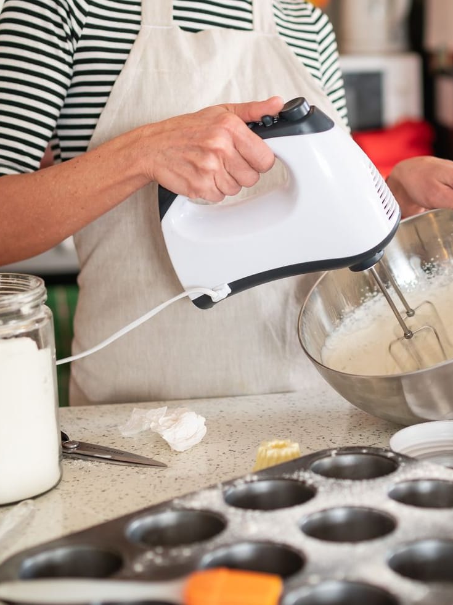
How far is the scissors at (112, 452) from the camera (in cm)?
100.7
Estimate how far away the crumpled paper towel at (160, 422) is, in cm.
104.5
